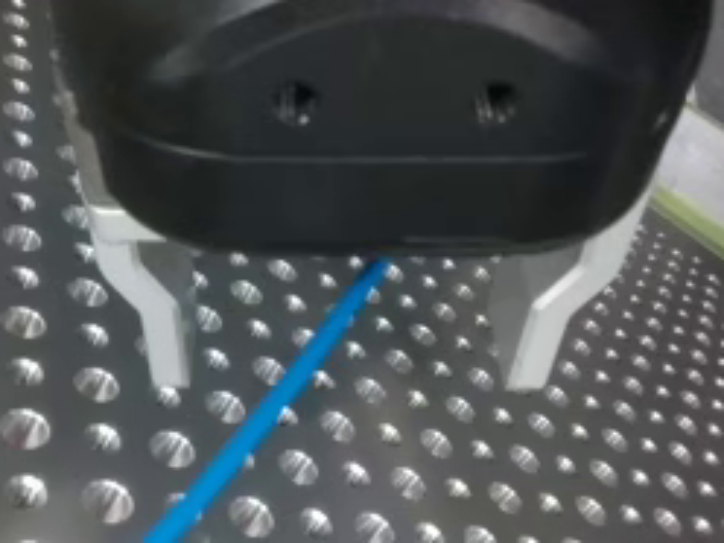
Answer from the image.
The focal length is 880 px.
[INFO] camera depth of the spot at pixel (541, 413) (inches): 10.0
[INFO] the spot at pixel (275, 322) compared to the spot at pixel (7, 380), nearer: spot at pixel (7, 380)
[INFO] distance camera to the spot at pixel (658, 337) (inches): 13.5
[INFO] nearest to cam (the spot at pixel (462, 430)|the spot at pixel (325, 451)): spot at pixel (325, 451)
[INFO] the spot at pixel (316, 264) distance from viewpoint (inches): 10.0
